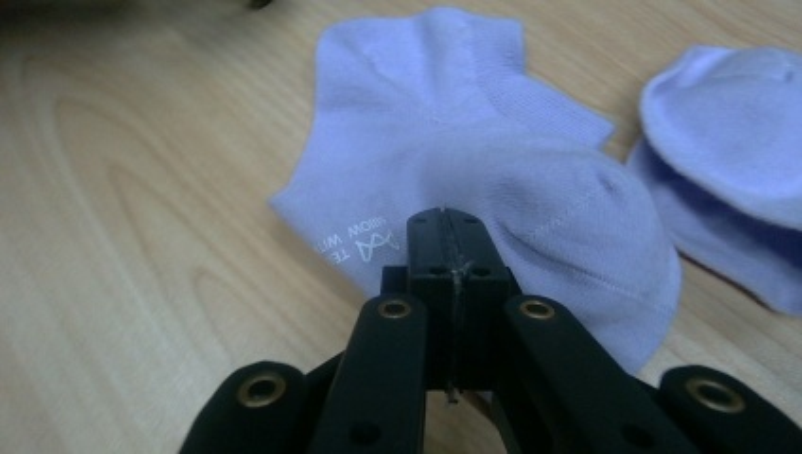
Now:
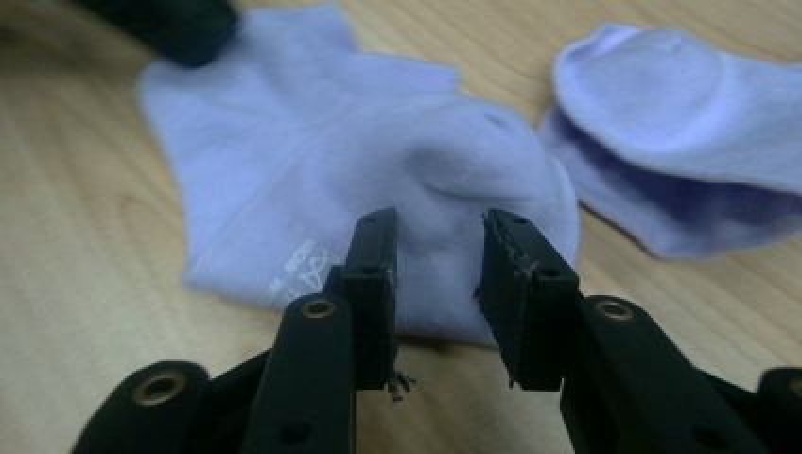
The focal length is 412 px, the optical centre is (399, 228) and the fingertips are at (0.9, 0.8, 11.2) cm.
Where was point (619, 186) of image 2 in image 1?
[725, 232]
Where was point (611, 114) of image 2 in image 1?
[715, 155]
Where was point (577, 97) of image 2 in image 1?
[671, 136]
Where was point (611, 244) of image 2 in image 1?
[723, 300]
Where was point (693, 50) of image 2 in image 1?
out of view
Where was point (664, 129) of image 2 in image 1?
[782, 172]
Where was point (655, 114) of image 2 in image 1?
[771, 155]
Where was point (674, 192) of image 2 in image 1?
[795, 237]
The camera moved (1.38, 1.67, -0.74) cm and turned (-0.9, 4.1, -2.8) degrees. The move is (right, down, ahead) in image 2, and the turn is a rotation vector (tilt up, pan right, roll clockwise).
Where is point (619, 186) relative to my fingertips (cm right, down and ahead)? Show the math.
Same point in image 1: (725, 232)
Lens distortion: small
Corrected for the turn = (725, 232) rotated by (0.9, -4.1, 2.8) degrees = (679, 240)
Disparity in x = 679 - 619 = 60 px
Pixels from centre = 679 - 399 = 280 px
Depth = (focal length * move right - pixels from centre * move ahead) / disparity = (412 * 1.38 - 280 * (-0.74)) / 60 = (568.56 - (-207.2)) / 60 = 775.76 / 60 = 12.9 cm
Right of the camera = (x - centre x) * depth / focal length = (619 - 399) * 12.9 / 412 = 6.9 cm
Down from the camera = (y - centre y) * depth / focal length = (186 - 228) * 12.9 / 412 = -1.3 cm
From the fingertips = (right, down, depth) - fingertips = (6.9, -1.3, 12.9) - (0.9, 0.8, 11.2) = (6.0, -2.1, 1.7) cm
Would closing now pinch that exact spot? no
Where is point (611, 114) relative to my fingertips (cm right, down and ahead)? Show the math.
Same point in image 1: (715, 155)
Lens distortion: small
Corrected for the turn = (715, 155) rotated by (0.9, -4.1, 2.8) degrees = (674, 166)
Disparity in x = 674 - 611 = 63 px
Pixels from centre = 674 - 399 = 275 px
Depth = (focal length * move right - pixels from centre * move ahead) / disparity = (412 * 1.38 - 275 * (-0.74)) / 63 = (568.56 - (-203.5)) / 63 = 772.06 / 63 = 12.3 cm
Right of the camera = (x - centre x) * depth / focal length = (611 - 399) * 12.3 / 412 = 6.3 cm
Down from the camera = (y - centre y) * depth / focal length = (114 - 228) * 12.3 / 412 = -3.4 cm
From the fingertips = (right, down, depth) - fingertips = (6.3, -3.4, 12.3) - (0.9, 0.8, 11.2) = (5.4, -4.2, 1.1) cm
Would closing now pinch that exact spot? no
